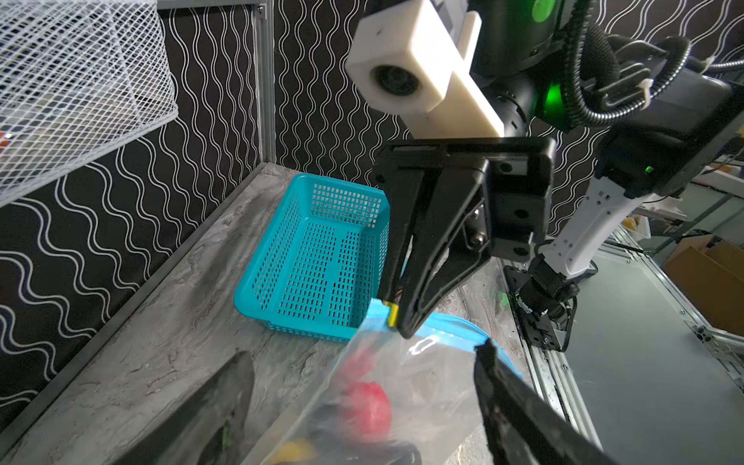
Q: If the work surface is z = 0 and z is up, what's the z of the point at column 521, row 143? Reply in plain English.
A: It's 41.4 cm up.
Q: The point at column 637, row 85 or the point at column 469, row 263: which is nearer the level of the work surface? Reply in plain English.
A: The point at column 469, row 263 is lower.
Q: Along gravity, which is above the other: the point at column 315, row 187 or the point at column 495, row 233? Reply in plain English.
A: It's the point at column 495, row 233.
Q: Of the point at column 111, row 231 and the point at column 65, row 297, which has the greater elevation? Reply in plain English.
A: The point at column 111, row 231 is higher.
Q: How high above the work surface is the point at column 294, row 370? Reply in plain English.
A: It's 0.0 cm up.
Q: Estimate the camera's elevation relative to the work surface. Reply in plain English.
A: The camera is at 45.4 cm.
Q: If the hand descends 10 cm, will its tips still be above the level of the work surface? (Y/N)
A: Y
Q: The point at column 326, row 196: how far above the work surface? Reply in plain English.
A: Its height is 6.7 cm.
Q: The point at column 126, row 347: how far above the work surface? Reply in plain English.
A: Its height is 0.0 cm.
